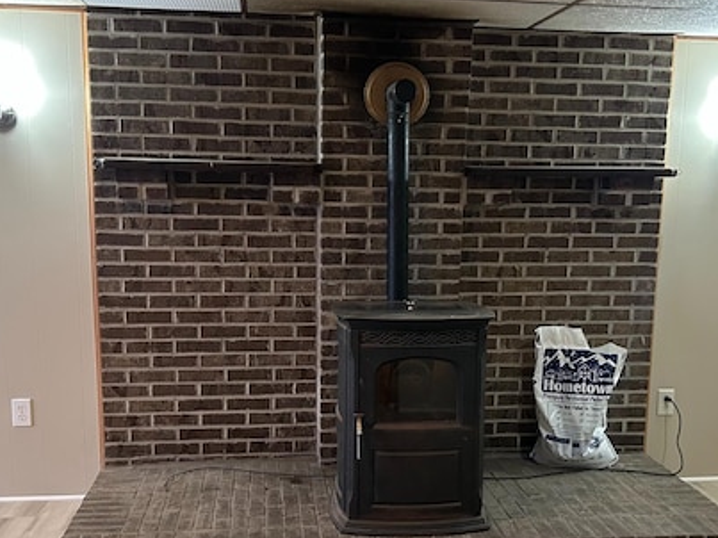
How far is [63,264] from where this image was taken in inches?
128

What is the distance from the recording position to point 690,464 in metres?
3.61

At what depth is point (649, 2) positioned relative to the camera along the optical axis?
9.29 ft

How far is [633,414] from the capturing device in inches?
139

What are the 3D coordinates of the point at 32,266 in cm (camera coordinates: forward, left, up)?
(325, 138, 1)

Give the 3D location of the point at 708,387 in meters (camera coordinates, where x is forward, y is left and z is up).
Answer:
(3.58, -1.65, -0.56)

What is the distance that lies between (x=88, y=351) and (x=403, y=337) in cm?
148

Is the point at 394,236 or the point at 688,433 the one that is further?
the point at 688,433

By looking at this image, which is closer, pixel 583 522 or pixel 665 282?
pixel 583 522

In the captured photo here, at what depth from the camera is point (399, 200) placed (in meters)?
2.96

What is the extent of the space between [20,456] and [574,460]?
7.97 ft

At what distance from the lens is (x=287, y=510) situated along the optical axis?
2837 millimetres

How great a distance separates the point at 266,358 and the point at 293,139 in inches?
37.3

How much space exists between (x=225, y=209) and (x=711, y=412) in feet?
8.06

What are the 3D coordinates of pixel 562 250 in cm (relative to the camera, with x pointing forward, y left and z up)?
(345, -91, 8)

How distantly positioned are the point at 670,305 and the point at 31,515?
2972mm

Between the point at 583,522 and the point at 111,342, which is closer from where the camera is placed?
the point at 583,522

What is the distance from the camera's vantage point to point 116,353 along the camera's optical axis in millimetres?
3285

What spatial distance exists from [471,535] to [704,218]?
1869 mm

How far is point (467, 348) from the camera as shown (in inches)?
105

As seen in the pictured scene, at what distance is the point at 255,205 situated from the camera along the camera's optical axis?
129 inches
